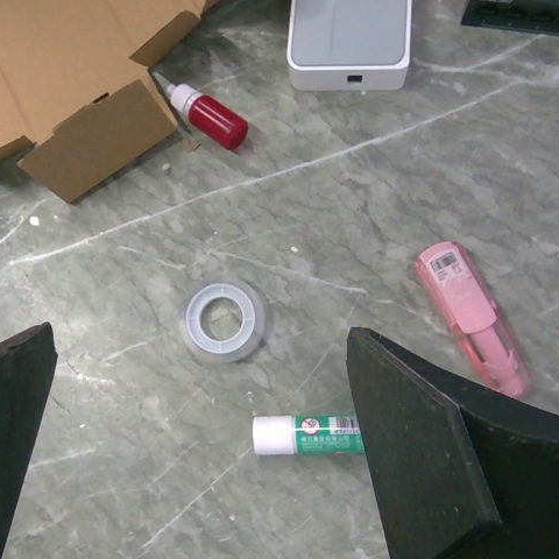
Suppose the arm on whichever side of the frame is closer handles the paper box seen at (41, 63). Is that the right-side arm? No.
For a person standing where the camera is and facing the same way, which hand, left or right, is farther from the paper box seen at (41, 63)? Right.
